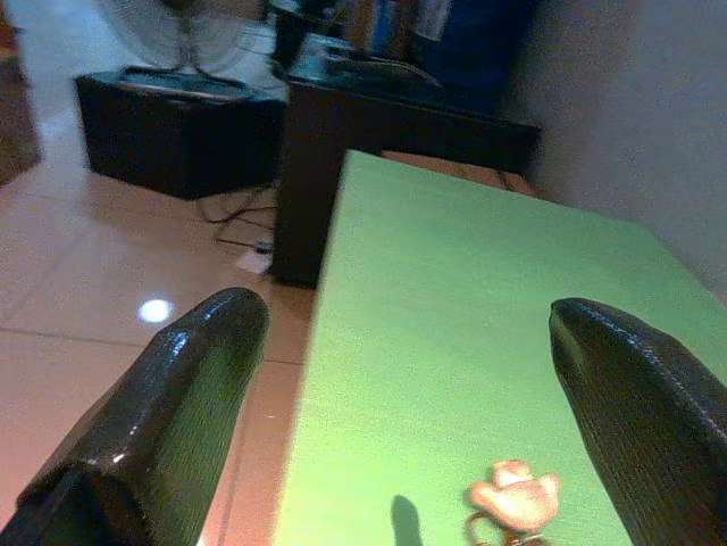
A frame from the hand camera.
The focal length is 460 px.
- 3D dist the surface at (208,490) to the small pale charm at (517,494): 0.22m.
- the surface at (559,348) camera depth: 0.10m.
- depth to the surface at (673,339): 0.08m.
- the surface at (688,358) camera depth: 0.07m.
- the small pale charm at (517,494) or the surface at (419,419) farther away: The surface at (419,419).
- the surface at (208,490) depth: 0.08m.
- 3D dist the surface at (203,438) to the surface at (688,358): 0.08m.
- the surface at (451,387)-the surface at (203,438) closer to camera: The surface at (203,438).
